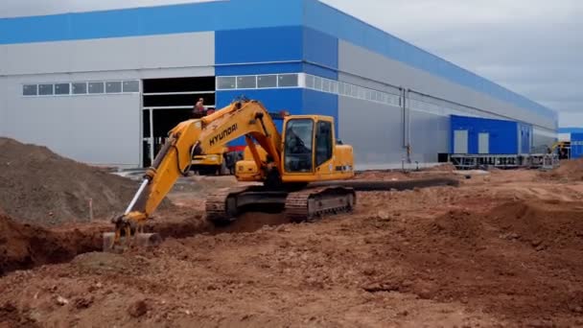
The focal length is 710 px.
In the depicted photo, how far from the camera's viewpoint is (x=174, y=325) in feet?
24.8

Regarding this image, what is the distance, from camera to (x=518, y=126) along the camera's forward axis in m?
50.3

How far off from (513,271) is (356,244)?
321cm

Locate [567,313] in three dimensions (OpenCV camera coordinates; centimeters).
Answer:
(313, 170, 802)

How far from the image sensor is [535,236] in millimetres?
12562

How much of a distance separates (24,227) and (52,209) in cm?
515

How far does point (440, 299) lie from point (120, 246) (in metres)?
4.67

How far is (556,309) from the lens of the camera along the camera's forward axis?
8133 millimetres

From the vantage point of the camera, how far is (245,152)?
55.6ft

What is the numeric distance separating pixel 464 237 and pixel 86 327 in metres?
7.36

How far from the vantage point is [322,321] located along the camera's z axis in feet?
24.1

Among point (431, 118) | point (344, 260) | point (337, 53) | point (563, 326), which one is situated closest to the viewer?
point (563, 326)

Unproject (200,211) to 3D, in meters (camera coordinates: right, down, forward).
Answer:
(-2.45, 1.28, 19.05)

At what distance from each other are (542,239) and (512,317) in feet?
16.7

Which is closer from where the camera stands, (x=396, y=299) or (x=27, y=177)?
(x=396, y=299)

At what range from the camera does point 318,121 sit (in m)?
16.4

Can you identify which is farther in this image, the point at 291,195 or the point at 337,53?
the point at 337,53

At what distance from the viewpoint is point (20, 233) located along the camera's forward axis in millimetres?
11547

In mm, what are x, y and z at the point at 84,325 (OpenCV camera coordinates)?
(-2306, 1803, 7867)

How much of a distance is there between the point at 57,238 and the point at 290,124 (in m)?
6.04

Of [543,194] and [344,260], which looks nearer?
[344,260]

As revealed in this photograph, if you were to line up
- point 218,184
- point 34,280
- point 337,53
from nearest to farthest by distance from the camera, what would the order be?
1. point 34,280
2. point 218,184
3. point 337,53

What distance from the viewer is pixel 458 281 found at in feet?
31.2
